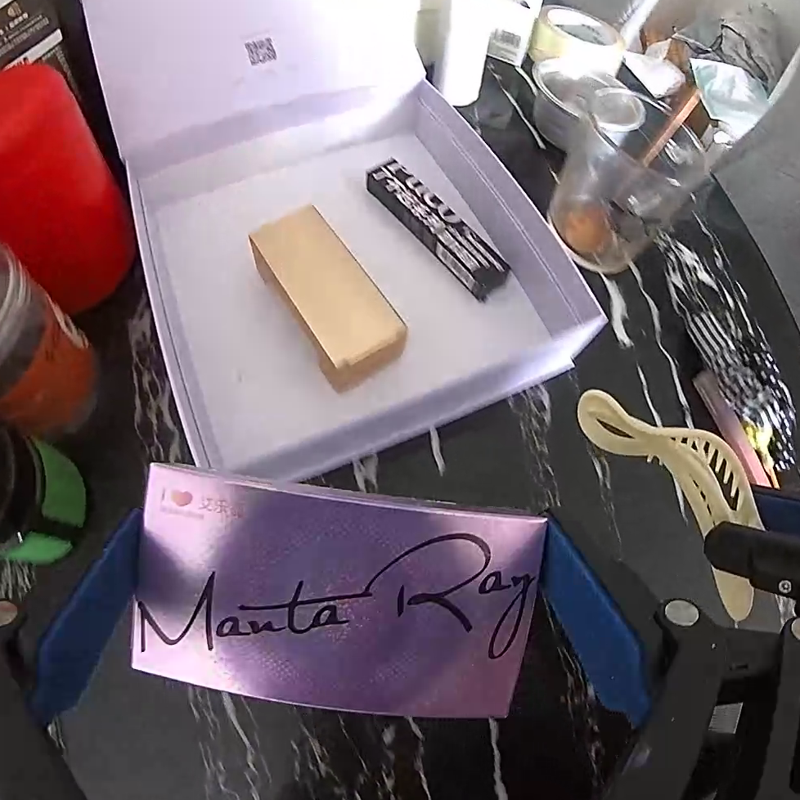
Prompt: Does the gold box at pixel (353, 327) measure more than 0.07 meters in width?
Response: No.

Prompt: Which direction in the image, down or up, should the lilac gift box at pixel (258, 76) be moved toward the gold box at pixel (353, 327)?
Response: Down.

